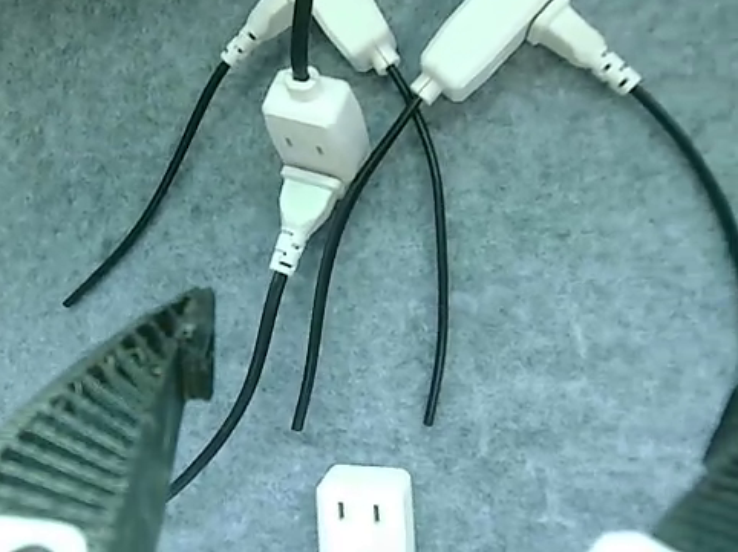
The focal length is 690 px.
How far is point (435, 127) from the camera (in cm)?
25.8
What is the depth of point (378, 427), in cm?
25.0
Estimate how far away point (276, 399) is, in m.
0.27
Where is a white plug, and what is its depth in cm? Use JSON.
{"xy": [365, 505], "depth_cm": 22.9}
